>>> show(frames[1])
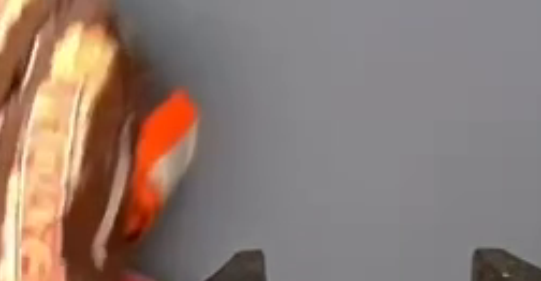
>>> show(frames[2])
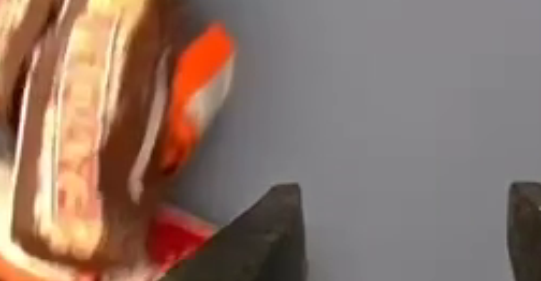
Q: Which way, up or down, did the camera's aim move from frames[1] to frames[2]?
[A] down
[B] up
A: A
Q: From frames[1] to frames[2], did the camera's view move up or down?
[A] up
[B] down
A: B
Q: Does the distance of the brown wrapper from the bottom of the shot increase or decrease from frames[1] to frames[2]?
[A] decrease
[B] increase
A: B
